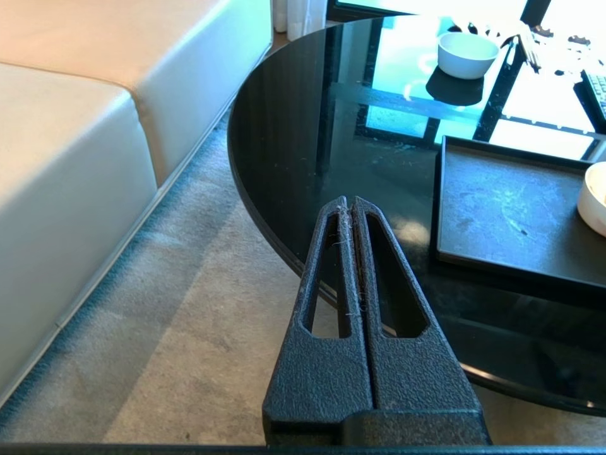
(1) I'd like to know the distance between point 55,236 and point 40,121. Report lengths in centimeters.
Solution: 19.3 cm.
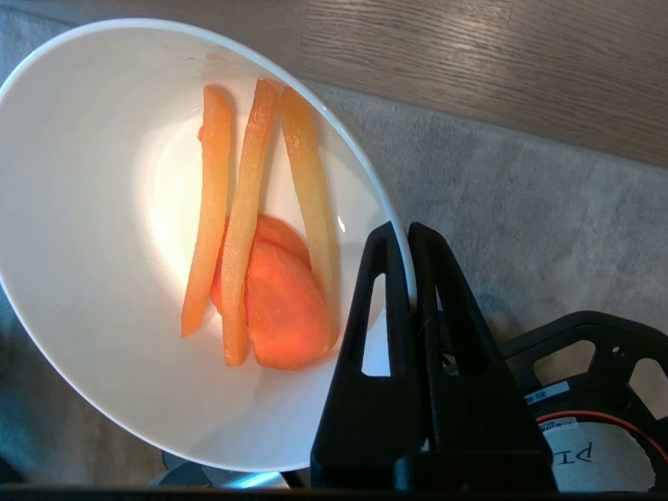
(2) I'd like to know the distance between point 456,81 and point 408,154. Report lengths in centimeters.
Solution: 13.3 cm.
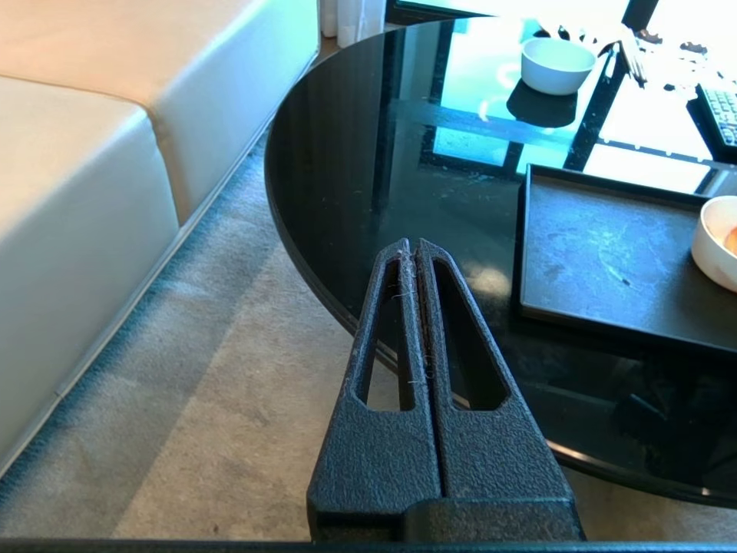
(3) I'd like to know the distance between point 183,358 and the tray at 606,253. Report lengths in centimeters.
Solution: 76.1 cm.
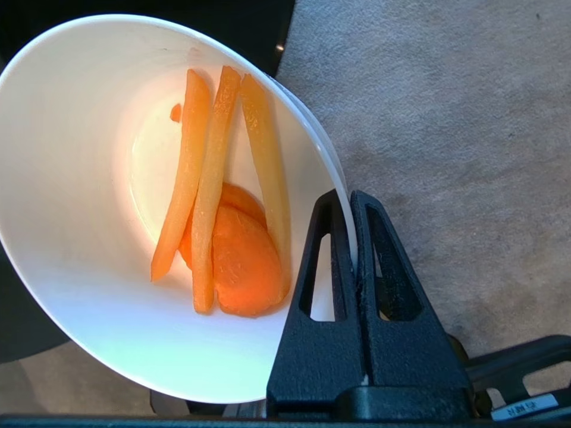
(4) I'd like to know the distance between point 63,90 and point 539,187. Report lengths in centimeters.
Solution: 76.3 cm.
